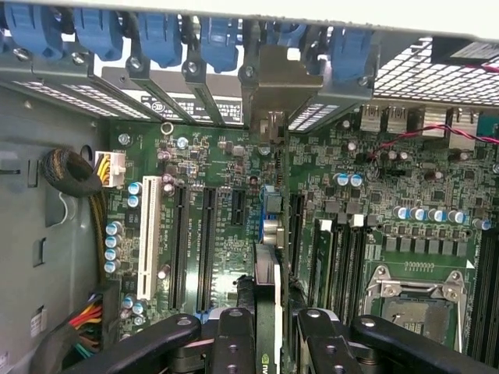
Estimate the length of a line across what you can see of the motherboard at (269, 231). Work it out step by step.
True size ≈ 26.8 cm
Edges: (111, 225), (480, 241)
Apparent size = √((480 - 111)² + (241 - 225)²) = 369 px
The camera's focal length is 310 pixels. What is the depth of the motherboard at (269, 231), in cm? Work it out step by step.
Distance from the camera = focal length · true size / apparent size = 310 · 26.8 / 369 = 22.5 cm
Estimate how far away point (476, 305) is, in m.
0.227
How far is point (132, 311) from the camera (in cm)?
22.1
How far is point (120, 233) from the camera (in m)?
0.221
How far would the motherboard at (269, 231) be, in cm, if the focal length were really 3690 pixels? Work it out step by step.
Distance from the camera = focal length · true size / apparent size = 3690 · 26.8 / 369 = 268.0 cm
